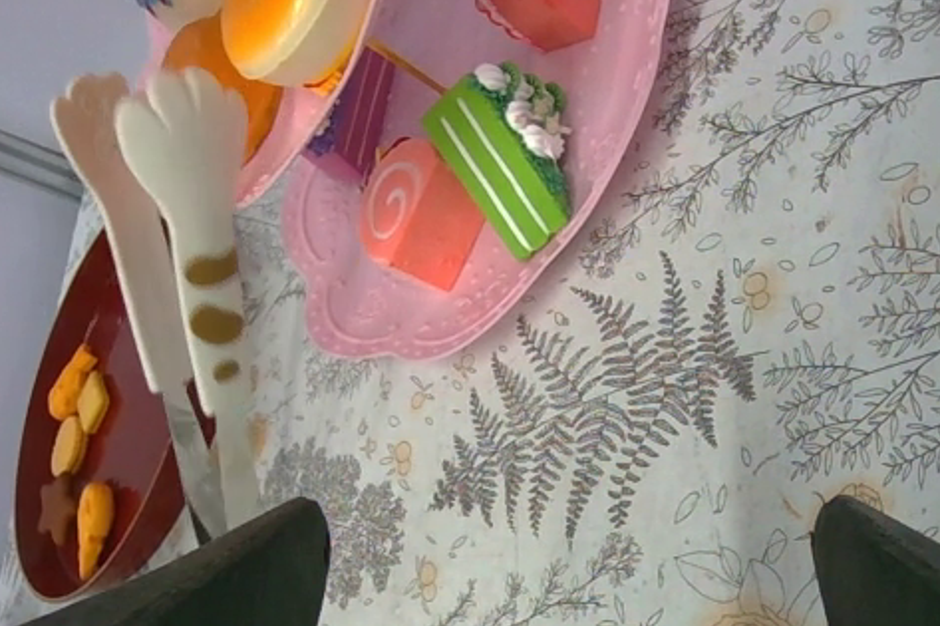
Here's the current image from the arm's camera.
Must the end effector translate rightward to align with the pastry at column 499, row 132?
No
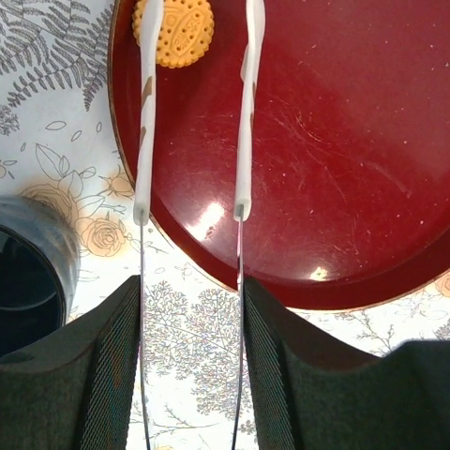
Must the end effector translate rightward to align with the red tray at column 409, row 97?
Yes
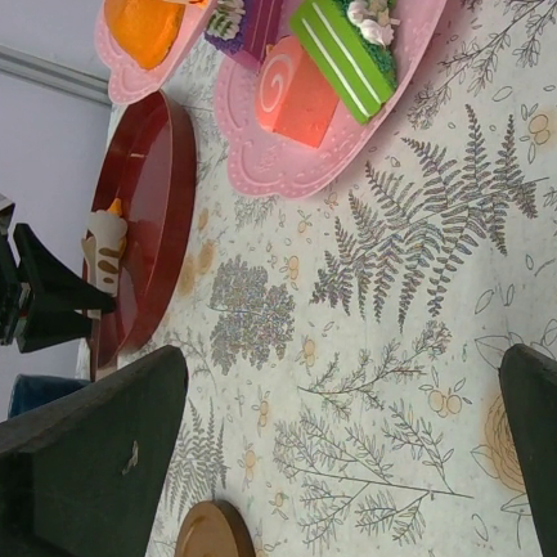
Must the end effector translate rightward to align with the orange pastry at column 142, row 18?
No
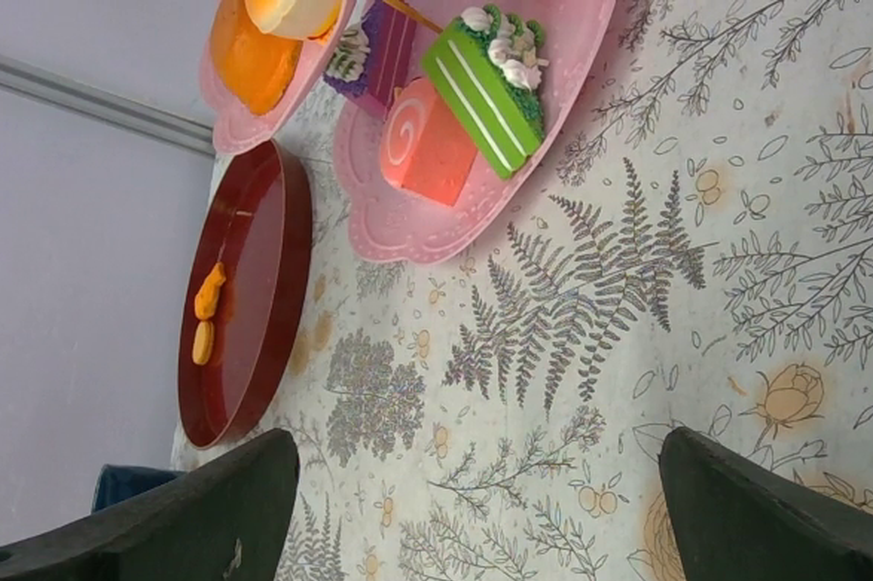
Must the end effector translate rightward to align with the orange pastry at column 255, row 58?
No
